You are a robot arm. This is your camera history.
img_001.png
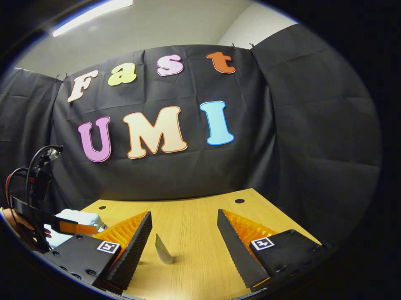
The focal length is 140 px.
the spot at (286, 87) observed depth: 0.657 metres
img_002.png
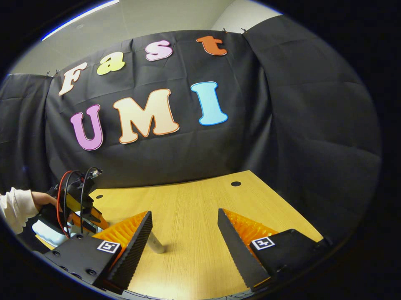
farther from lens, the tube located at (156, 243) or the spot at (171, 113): the spot at (171, 113)
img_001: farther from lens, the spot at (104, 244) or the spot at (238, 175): the spot at (238, 175)
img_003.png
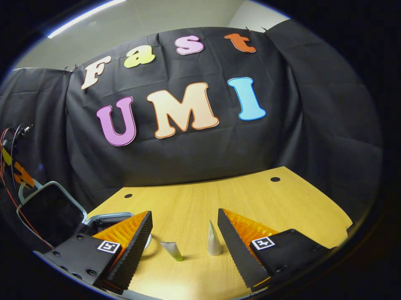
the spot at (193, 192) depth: 0.643 metres
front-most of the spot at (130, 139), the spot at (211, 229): the spot at (211, 229)
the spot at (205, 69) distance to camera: 0.677 metres
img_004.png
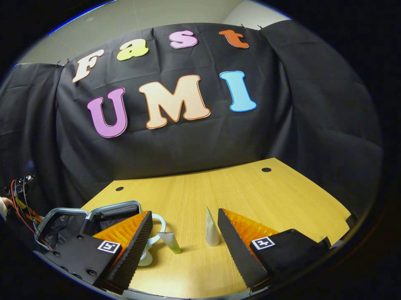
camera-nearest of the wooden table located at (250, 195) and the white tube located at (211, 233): the white tube
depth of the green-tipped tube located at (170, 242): 0.225 metres
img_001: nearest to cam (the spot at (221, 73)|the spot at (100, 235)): the spot at (100, 235)
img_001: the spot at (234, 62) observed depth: 0.821 metres
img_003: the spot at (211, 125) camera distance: 0.709 metres
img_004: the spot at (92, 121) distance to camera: 0.613 metres
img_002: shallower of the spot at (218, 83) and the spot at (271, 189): the spot at (271, 189)
